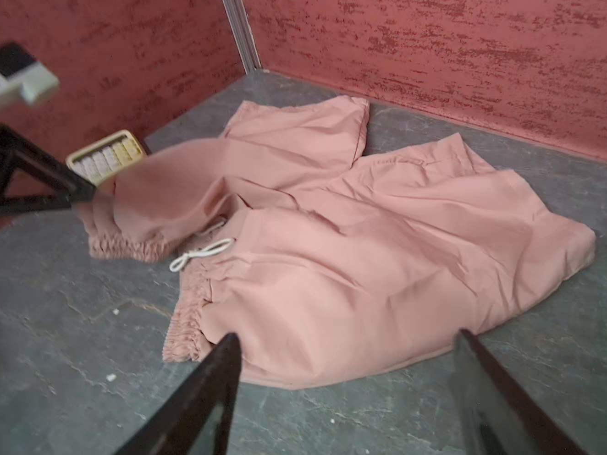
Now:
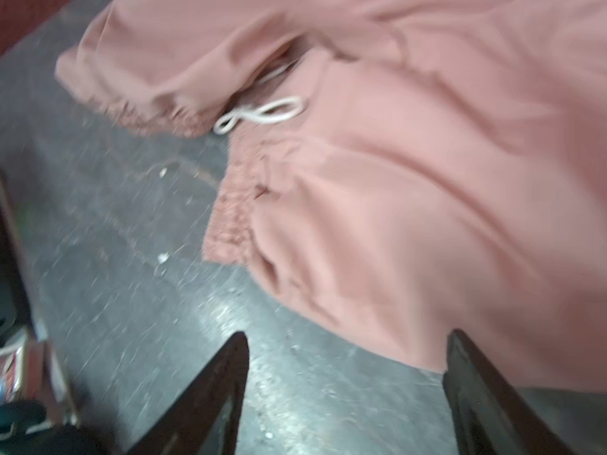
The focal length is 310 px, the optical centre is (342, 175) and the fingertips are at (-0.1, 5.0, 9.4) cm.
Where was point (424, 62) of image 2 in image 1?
[306, 206]
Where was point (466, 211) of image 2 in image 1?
[329, 272]
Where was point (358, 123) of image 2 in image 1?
[267, 239]
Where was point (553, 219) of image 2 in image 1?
[372, 263]
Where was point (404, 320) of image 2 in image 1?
[308, 353]
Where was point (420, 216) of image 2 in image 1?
[306, 282]
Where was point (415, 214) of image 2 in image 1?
[303, 281]
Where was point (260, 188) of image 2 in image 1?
[206, 300]
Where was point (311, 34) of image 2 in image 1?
[238, 201]
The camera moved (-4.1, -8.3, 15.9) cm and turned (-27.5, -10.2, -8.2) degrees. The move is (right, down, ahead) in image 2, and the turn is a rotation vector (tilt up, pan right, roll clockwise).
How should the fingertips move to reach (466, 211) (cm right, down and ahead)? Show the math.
In image 1: (329, 272)
Lens distortion: small
Without the rotation = (329, 272) rotated by (27.5, 10.2, 8.2) degrees = (382, 121)
Shift in y = 121 - 211 = -90 px
Pixels from centre = 121 - 175 = -54 px
Depth = (focal length * move down - pixels from centre * move ahead) / shift = (310 * (-8.3) - (-54) * 15.9) / (-90) = (-2573 - (-858.6)) / (-90) = -1714.4 / (-90) = 19.0 cm
Right of the camera = (x - centre x) * depth / focal length = (466 - 342) * 19.0 / 310 = 7.6 cm
Down from the camera = (y - centre y) * depth / focal length = (211 - 175) * 19.0 / 310 = 2.2 cm
Offset = (right, down, depth) - fingertips = (7.6, 2.2, 19.0) - (-0.1, 5.0, 9.4) = (7.7, -2.8, 9.6) cm
Between the fingers? no
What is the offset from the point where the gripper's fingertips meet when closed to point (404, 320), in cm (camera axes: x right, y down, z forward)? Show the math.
In image 1: (308, 353)
Lens distortion: small
Without the rotation = (308, 353) rotated by (27.5, 10.2, 8.2) degrees = (353, 185)
Shift in y = 185 - 320 = -135 px
Pixels from centre = 185 - 175 = 10 px
Depth = (focal length * move down - pixels from centre * move ahead) / shift = (310 * (-8.3) - 10 * 15.9) / (-135) = (-2573 - 159) / (-135) = -2732 / (-135) = 20.2 cm
Right of the camera ~ 4.1 cm
Down from the camera ~ 8.9 cm
Offset = (right, down, depth) - fingertips = (4.1, 8.9, 20.2) - (-0.1, 5.0, 9.4) = (4.2, 3.9, 10.8) cm
Between the fingers? no
